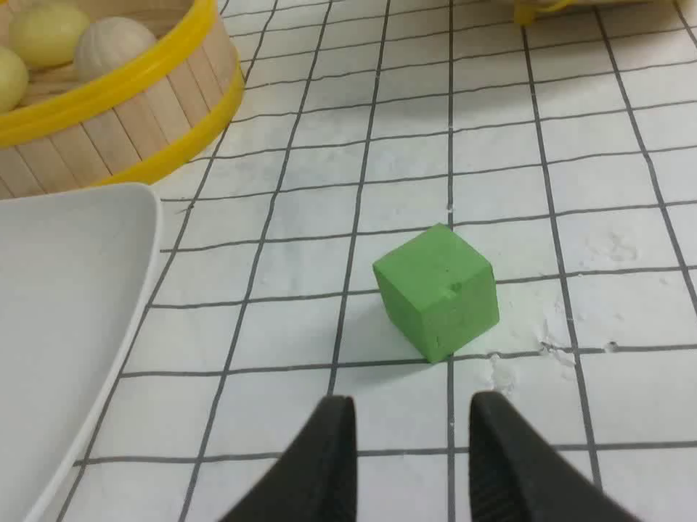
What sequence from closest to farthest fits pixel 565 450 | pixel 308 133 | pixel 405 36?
1. pixel 565 450
2. pixel 308 133
3. pixel 405 36

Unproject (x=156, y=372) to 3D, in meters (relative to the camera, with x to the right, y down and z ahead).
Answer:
(-0.085, 0.050, 0.298)

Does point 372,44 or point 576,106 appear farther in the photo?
point 372,44

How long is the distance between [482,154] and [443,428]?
17.3cm

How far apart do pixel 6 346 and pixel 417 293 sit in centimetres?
20.3

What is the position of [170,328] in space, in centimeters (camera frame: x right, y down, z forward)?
(-8.4, 3.2, 31.7)

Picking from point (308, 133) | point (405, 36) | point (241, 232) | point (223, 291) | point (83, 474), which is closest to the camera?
point (83, 474)

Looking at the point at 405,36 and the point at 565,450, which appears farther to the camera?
the point at 405,36

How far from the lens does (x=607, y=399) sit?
237 millimetres

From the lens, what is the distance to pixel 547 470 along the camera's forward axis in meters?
0.085

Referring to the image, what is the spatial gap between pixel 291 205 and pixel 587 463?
20.9cm

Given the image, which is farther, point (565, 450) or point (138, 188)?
point (138, 188)

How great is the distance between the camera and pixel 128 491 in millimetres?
256

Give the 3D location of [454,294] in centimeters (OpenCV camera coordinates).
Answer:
(4.0, 1.3, 24.4)

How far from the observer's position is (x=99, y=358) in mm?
303

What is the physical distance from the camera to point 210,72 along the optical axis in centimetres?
42.6

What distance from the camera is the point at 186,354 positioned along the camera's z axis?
0.989 feet

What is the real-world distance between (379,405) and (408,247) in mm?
64

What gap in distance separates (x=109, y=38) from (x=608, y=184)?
1.004 ft

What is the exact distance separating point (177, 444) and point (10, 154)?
0.207m

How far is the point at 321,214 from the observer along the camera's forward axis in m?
0.355

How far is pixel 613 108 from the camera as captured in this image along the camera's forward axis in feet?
1.194

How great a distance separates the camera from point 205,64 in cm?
42.0
